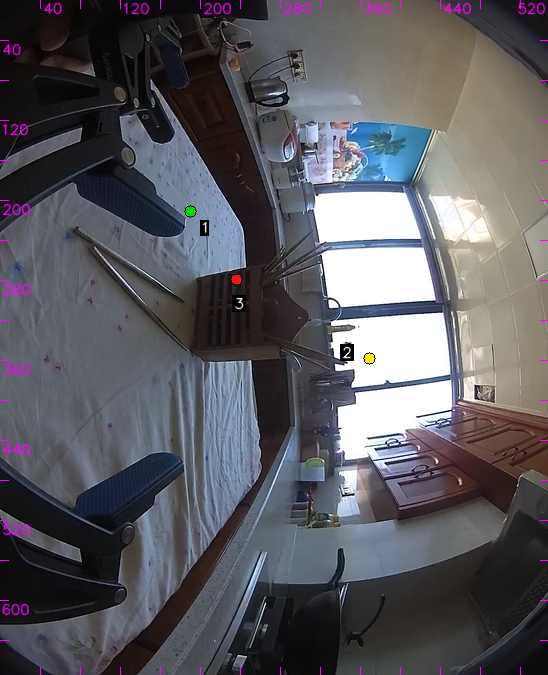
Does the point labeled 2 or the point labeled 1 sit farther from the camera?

point labeled 2

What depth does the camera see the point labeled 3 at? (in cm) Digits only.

42.7

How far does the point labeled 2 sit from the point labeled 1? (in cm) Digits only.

203.0

